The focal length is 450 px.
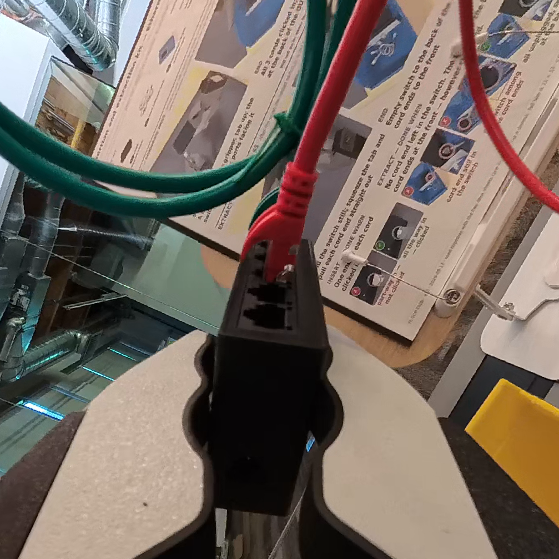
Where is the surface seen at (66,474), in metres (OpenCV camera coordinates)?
(-0.037, 0.034, 0.072)

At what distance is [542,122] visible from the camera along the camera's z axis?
35.9 cm

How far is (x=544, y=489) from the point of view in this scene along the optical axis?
0.989 ft

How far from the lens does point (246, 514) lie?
13.335 ft

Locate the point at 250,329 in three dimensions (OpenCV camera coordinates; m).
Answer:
(-0.007, 0.012, 0.098)

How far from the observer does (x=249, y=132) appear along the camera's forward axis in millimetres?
426

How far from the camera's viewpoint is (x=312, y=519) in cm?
6.9

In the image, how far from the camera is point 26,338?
4.39 metres

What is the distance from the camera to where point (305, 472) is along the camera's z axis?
4.24 metres

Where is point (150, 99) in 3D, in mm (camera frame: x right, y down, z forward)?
(-137, -181, 506)

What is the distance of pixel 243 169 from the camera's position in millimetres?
149

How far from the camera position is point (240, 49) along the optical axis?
0.45m
